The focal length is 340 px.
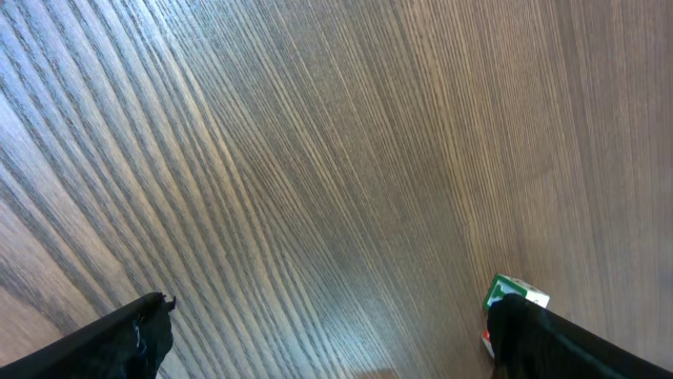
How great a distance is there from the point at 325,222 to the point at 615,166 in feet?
0.95

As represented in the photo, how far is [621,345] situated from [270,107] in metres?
0.49

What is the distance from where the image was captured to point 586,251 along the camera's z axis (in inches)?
12.77

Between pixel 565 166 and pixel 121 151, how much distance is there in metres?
0.32

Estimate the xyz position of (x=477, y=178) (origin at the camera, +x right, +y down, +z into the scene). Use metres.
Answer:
(0.101, -0.008, 0.245)

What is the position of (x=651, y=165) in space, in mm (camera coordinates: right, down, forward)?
(313, -24, 337)

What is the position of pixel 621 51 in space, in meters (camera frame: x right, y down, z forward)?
(0.234, -0.115, 0.278)

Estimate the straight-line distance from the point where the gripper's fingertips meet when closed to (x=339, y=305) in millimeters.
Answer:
132

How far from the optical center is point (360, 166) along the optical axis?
20.4 cm

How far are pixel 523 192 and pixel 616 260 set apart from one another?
18.1cm

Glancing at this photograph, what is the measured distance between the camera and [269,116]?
0.18 m

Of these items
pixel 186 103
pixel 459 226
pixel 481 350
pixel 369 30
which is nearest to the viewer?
pixel 186 103

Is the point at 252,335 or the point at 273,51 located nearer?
the point at 273,51

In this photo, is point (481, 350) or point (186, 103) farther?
point (481, 350)

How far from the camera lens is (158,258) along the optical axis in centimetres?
17.0

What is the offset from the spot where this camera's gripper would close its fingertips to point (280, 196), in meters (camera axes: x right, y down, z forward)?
(-0.031, -0.030, 0.093)

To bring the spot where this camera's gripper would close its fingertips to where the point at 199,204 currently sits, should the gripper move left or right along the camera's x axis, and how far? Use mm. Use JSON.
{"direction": "left", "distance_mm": 69}

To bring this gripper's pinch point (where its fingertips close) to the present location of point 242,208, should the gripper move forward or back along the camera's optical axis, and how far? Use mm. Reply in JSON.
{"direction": "forward", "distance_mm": 86}

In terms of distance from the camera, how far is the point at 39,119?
139 mm

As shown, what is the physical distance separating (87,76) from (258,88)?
7.1cm

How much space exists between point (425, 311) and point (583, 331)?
19.4 centimetres

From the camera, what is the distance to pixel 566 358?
0.07m

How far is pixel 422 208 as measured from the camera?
9.07 inches

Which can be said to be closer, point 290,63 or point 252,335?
point 290,63

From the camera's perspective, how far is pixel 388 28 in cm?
19.1

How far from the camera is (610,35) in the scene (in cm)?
26.9

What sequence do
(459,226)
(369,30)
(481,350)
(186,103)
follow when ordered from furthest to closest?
(481,350) > (459,226) > (369,30) > (186,103)
